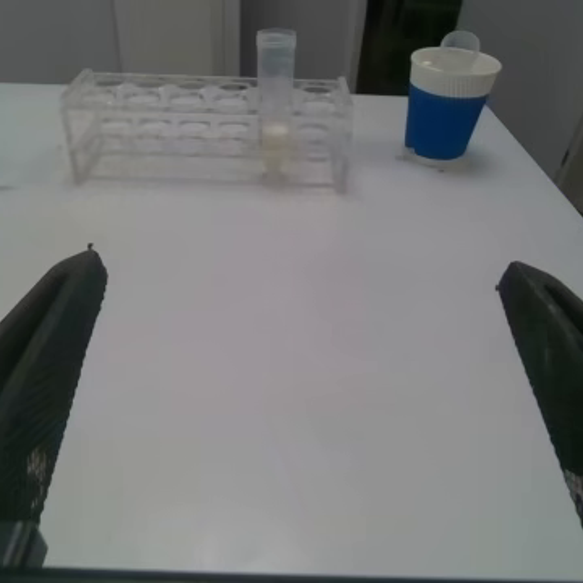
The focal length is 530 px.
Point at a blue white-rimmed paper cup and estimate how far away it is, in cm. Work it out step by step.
Pixel: (451, 89)
Edge pixels: (447, 160), (457, 48)
Span in pixels = √((457 - 447)² + (160 - 48)²) = 112 px
Actual span ≈ 9.6 cm
Depth = focal length × actual span / span in pixels = 530 × 9.6 / 112 = 45.4 cm
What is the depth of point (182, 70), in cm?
112.9
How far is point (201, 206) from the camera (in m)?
0.43
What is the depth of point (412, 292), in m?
0.36
